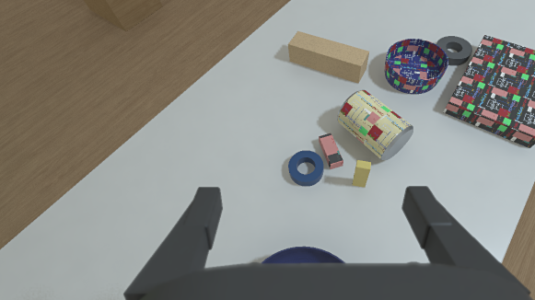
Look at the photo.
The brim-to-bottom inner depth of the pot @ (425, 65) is 4 cm.
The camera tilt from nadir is 31°.
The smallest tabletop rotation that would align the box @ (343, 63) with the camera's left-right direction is 31°.
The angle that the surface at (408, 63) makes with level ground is 0°.
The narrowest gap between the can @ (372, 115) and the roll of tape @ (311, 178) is 7 cm.
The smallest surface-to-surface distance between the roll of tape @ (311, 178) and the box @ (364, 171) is 5 cm.
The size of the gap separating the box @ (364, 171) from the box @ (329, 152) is 3 cm.
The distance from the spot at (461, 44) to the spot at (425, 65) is 9 cm.
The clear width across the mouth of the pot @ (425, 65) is 11 cm.
